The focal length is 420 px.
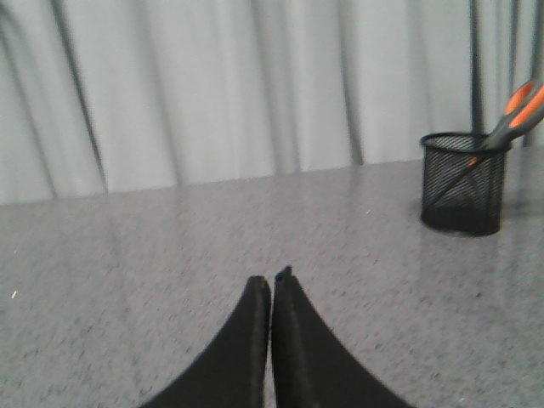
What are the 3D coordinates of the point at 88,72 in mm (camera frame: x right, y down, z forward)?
(-238, -148, 547)

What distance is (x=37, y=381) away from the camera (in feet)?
0.915

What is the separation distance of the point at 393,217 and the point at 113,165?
0.388m

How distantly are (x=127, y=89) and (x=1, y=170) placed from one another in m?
0.203

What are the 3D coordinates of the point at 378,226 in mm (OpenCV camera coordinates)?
(120, 45, 474)

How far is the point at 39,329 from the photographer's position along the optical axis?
1.092ft

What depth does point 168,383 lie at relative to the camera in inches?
10.62

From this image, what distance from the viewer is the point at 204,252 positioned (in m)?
0.437

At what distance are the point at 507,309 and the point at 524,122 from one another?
19.2cm

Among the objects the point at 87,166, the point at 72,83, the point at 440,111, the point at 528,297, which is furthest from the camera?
the point at 440,111

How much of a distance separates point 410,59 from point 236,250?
1.380 ft

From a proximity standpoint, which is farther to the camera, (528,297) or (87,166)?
(87,166)

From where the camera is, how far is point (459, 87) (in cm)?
73.2

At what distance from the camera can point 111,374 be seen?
28.1 cm

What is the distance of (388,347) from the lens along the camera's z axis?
0.289 metres

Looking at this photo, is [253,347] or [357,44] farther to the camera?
[357,44]

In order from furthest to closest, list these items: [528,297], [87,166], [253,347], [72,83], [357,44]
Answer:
[357,44] > [87,166] > [72,83] > [528,297] > [253,347]

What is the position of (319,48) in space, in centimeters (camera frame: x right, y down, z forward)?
(6.8, -20.3, 61.6)

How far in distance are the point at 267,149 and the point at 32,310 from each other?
38.5cm

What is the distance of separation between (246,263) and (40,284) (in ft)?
0.638

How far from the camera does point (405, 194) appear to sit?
560 millimetres

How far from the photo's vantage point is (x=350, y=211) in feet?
1.699

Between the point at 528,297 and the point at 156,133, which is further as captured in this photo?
the point at 156,133
